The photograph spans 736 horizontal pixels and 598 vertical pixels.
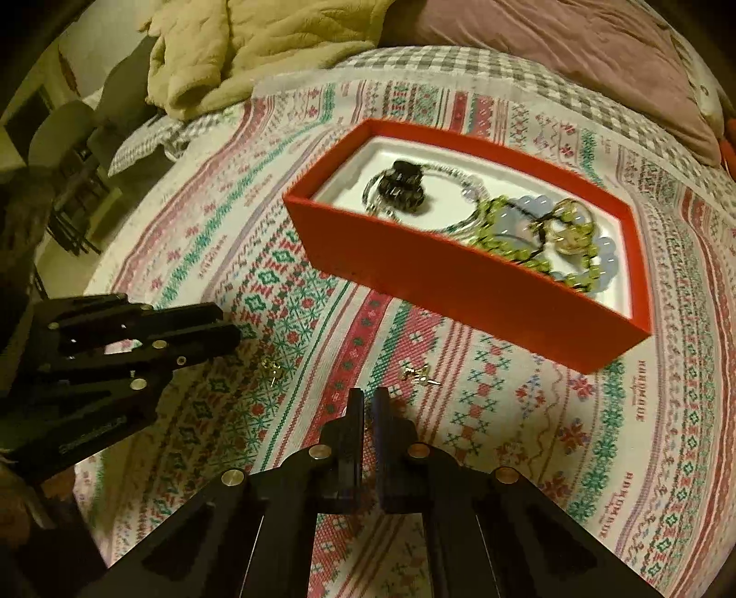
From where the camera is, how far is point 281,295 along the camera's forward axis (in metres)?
0.161

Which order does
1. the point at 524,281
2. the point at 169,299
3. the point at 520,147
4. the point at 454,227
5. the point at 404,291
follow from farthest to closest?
the point at 520,147, the point at 169,299, the point at 404,291, the point at 454,227, the point at 524,281

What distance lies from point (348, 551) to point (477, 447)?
7.9 centimetres

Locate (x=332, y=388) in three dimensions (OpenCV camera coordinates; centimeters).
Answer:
(-1.8, 3.2, 13.8)

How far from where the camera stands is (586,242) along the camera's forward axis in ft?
0.318

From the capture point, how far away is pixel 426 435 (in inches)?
4.86

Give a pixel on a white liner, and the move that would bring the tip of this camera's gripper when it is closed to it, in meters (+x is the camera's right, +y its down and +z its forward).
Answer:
[441,205], offset (0.037, -0.098, 0.006)

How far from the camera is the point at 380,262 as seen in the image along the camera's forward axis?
13.0 centimetres

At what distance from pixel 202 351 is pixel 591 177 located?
1.081 ft

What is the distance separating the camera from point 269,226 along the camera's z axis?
0.611ft

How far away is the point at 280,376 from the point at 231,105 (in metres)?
0.498

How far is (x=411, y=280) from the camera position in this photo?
13.1 centimetres

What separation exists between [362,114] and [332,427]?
0.325m

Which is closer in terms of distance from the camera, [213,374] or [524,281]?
[524,281]

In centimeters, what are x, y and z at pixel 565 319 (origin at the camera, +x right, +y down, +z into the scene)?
(8.2, -0.1, 9.8)

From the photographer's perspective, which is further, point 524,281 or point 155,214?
point 155,214

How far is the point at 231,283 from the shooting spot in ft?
0.562

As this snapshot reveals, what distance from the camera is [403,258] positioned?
119 millimetres
